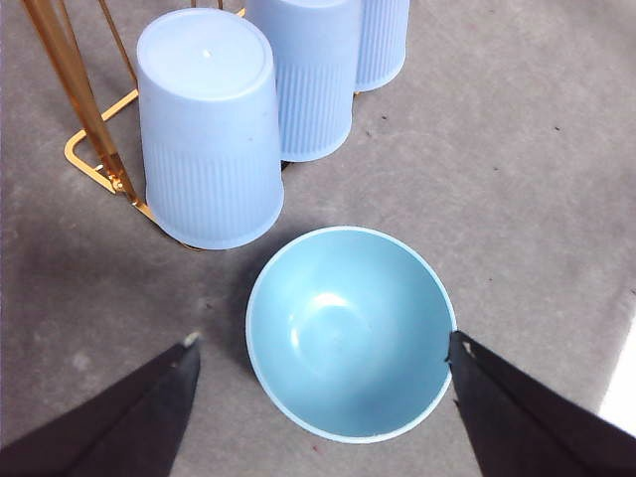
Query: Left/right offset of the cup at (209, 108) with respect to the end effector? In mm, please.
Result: Left: 49 mm.
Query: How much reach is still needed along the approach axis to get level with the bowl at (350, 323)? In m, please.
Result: 0.161 m.
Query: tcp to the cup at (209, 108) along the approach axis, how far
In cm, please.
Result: 9.0 cm.
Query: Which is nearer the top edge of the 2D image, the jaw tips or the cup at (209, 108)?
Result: The cup at (209, 108).
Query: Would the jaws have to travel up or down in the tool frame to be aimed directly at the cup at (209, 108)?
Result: Up.
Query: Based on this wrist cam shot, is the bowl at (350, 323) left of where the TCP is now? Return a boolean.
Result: False
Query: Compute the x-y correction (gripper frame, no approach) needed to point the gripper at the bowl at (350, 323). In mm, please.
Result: Right: 16 mm / down: 90 mm.
